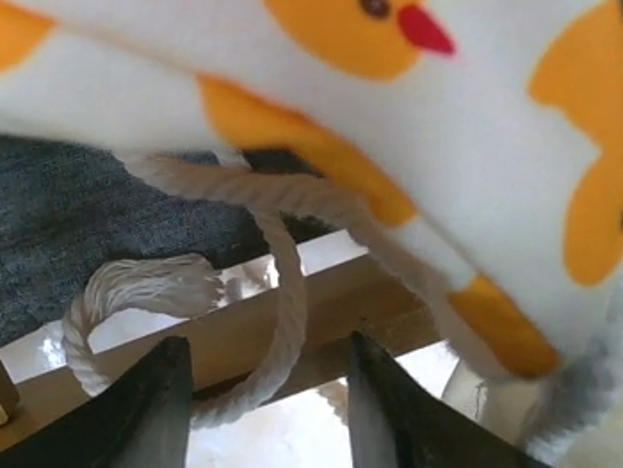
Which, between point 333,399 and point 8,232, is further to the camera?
point 333,399

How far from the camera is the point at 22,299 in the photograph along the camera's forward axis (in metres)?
0.163

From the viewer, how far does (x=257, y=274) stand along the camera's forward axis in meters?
0.186

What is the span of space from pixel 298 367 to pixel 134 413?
0.059 m

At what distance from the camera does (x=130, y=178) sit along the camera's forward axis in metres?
0.166

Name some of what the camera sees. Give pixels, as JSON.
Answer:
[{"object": "white cord", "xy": [291, 305]}]

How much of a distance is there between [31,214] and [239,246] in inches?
1.99

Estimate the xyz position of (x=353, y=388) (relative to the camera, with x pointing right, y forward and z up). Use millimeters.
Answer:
(8, 128, -29)

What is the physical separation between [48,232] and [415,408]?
10.3cm

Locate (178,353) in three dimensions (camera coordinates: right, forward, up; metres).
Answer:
(-0.025, 0.129, -0.022)

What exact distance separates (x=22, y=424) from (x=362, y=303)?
0.090 m

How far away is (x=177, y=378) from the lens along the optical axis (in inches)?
4.74

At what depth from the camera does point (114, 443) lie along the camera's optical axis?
0.276 ft

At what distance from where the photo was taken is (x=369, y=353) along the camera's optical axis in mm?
129

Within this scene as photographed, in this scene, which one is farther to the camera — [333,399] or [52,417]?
[333,399]

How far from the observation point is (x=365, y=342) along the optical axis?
135 millimetres

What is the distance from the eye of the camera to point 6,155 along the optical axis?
0.517 ft

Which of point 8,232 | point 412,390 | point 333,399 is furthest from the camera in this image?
point 333,399
